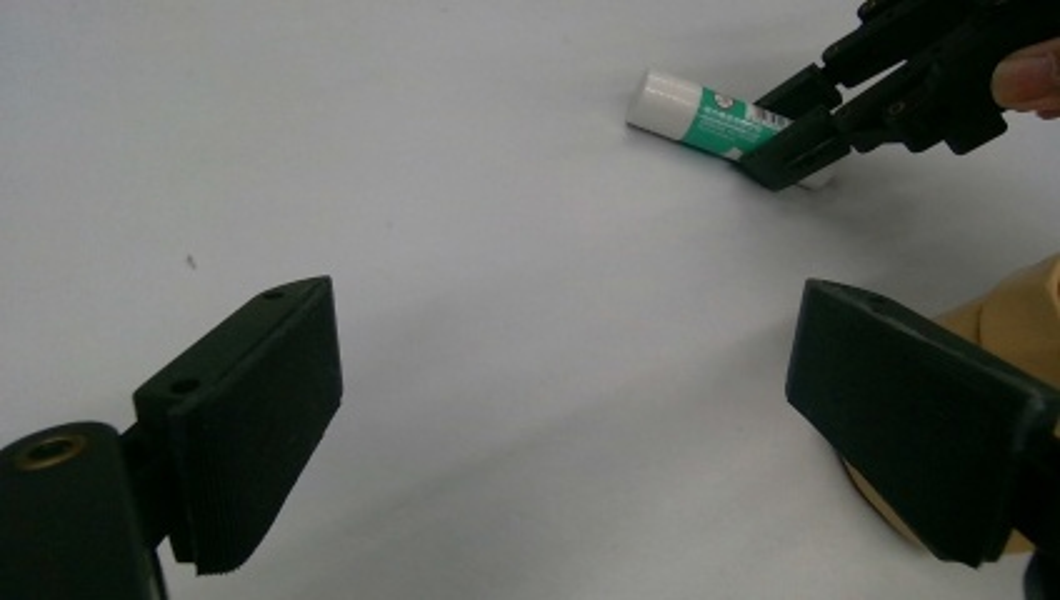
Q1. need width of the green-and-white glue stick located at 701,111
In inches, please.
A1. 0.9 inches

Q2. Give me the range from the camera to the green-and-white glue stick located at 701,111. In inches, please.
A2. 9.3 inches

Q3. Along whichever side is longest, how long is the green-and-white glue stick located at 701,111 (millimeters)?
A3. 61 millimeters

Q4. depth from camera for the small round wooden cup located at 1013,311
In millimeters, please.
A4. 140 millimeters

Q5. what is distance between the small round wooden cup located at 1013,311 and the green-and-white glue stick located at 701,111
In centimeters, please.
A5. 13.8 centimeters

